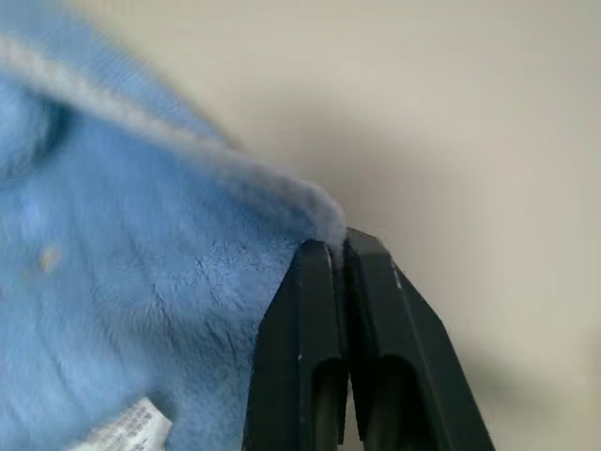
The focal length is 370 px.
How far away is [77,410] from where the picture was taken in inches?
3.98

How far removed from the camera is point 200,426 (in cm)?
9.4

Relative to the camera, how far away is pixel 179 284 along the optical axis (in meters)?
0.103

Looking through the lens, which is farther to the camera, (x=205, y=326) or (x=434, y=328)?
(x=205, y=326)

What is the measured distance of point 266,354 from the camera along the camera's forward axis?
0.061 meters

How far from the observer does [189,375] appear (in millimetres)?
97

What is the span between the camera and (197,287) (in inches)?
4.02

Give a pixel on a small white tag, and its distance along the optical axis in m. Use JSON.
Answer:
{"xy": [127, 427], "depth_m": 0.096}

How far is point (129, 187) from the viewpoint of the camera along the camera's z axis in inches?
4.46

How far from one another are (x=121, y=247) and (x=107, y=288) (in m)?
0.013

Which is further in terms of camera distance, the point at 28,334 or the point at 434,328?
the point at 28,334

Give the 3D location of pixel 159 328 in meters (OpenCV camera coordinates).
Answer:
(-0.037, 0.028, 0.101)

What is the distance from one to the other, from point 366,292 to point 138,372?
7.0 cm

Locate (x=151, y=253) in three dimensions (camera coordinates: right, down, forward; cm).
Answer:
(-4.2, 0.8, 10.8)

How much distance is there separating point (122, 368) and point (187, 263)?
3.3cm

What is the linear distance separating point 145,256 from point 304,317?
64 mm

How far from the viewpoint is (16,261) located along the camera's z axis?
4.51 inches
